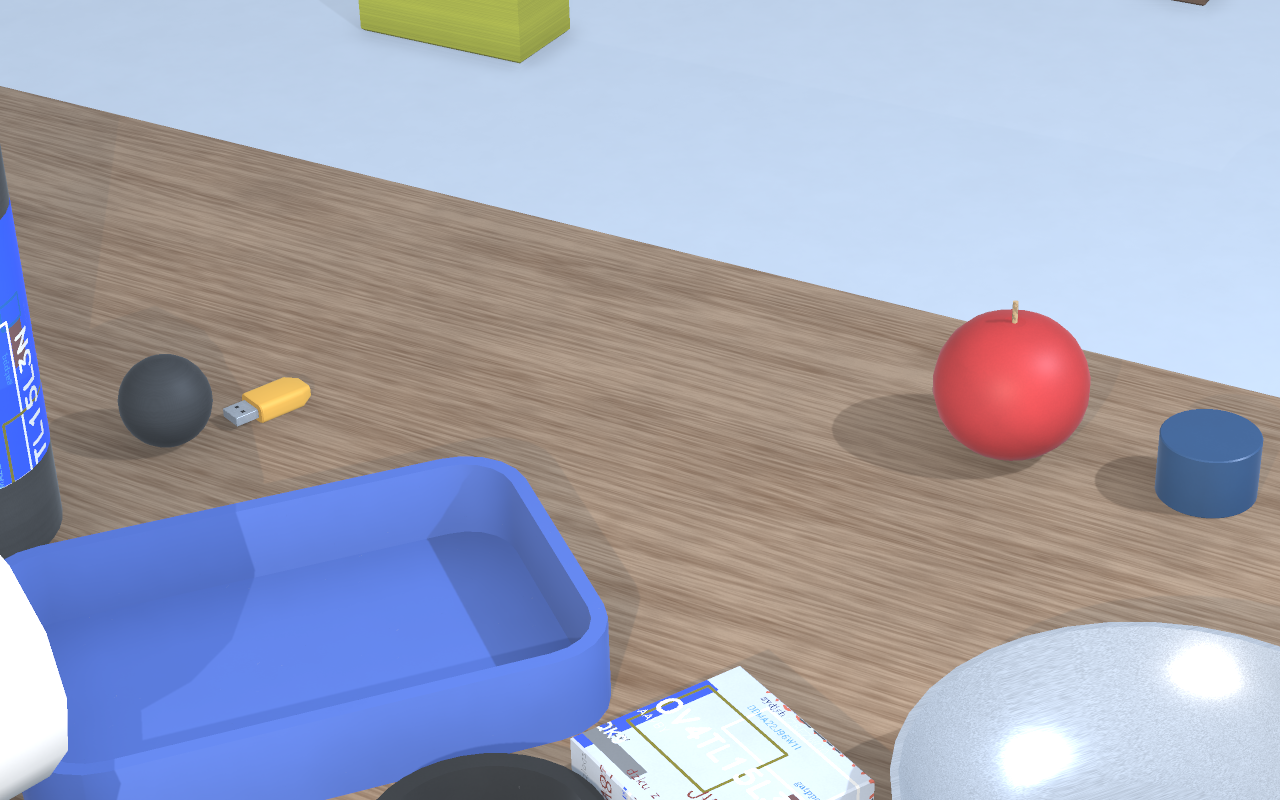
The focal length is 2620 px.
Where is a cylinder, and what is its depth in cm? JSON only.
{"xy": [1208, 463], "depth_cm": 111.5}
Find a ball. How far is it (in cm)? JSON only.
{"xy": [165, 400], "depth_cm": 117.6}
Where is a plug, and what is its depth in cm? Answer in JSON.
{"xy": [269, 401], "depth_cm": 121.7}
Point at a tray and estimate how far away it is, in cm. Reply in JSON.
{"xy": [318, 638], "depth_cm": 106.8}
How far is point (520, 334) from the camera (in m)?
1.284
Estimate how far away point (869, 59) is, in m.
3.572
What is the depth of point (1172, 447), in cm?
112.5
